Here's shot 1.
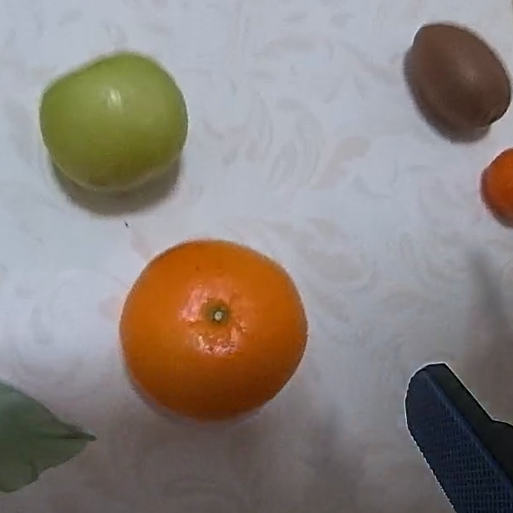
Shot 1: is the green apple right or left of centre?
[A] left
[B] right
A
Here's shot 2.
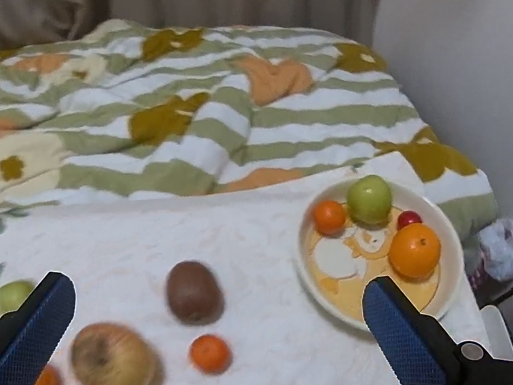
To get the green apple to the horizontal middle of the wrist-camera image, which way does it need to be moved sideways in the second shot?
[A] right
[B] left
B
